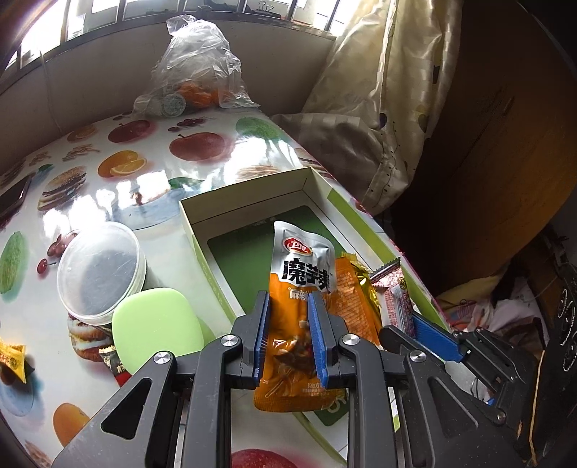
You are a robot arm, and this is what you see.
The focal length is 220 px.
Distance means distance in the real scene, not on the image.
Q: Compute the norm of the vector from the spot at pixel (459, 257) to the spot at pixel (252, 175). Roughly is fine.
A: 84 cm
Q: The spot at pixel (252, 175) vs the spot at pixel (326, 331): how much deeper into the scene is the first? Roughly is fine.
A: 18 cm
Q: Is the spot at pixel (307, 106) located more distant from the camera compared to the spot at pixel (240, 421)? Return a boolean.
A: True
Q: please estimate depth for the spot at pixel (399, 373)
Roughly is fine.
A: 6 cm
